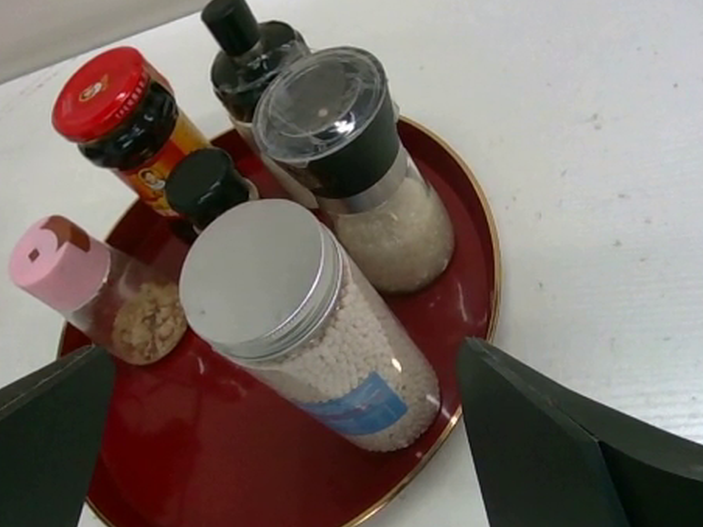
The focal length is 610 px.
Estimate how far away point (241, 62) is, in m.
0.33
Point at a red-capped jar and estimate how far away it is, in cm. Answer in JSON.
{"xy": [115, 108], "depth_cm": 33.3}
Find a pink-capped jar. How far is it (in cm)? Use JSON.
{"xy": [115, 299], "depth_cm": 36.9}
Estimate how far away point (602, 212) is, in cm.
32.7
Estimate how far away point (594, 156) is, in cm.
34.5
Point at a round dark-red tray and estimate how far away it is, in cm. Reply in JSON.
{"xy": [215, 474], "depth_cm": 35.0}
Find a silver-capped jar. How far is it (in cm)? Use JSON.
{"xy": [274, 294], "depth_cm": 20.1}
